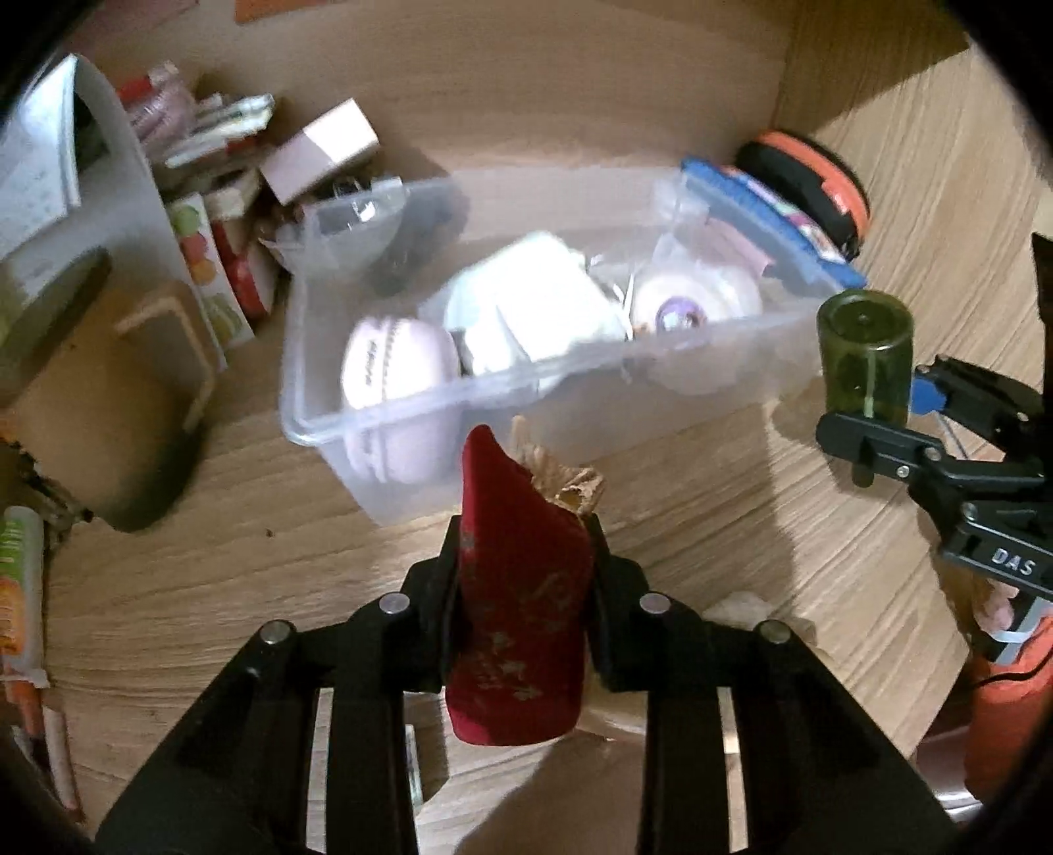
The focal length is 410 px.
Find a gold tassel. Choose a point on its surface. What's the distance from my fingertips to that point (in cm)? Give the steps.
Where the fingertips would meet: at (525, 532), depth: about 13.1 cm
Gold tassel: at (559, 475), depth: about 11.7 cm
Ahead = object depth - fingertip depth = 11.7 - 13.1 = -1.4 cm
Right of the fingertips: about 1.0 cm
Down from the fingertips: about -2.1 cm
Distance = sqrt(ahead^2 + right^2 + down^2) = sqrt((-1.4)^2 + 1.0^2 + (-2.1)^2) = 2.7 cm
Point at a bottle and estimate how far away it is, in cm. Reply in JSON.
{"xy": [866, 359], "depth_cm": 9.5}
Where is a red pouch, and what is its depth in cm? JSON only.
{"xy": [521, 612], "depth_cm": 8.3}
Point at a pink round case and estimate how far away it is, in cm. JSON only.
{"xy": [394, 369], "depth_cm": 11.8}
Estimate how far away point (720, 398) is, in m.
0.18
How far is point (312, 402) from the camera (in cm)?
10.0
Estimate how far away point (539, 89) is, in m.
0.24
